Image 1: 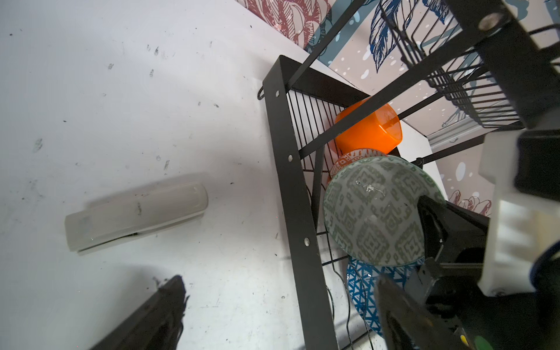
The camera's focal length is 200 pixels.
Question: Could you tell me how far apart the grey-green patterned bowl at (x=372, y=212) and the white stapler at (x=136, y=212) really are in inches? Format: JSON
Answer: {"result_in": 10.1}

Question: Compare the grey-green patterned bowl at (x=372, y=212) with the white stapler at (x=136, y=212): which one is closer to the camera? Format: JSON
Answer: {"result": "white stapler"}

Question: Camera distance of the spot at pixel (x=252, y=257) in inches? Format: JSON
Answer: {"result_in": 9.4}

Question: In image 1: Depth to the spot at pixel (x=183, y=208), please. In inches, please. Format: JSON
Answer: {"result_in": 6.9}

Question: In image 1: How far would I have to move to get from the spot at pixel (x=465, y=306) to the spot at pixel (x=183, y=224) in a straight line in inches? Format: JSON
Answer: {"result_in": 9.5}

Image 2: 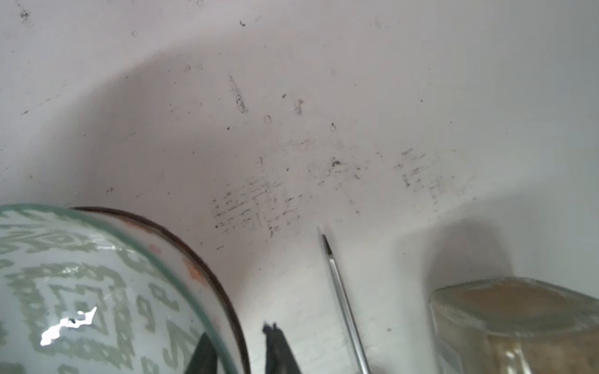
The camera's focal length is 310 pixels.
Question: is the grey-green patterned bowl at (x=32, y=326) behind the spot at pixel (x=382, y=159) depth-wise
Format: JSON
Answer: {"result": false}

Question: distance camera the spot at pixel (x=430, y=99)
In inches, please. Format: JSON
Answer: {"result_in": 7.0}

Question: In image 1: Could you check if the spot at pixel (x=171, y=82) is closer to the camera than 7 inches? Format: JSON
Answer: {"result": false}

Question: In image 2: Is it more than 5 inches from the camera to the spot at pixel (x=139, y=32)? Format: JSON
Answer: {"result": true}

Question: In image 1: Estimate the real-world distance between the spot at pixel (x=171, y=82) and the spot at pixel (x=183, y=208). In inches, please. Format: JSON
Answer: {"result_in": 6.8}

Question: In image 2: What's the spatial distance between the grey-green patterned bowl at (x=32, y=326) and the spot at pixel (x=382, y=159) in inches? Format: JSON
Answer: {"result_in": 6.9}

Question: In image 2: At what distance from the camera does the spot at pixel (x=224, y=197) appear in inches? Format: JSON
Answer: {"result_in": 6.3}

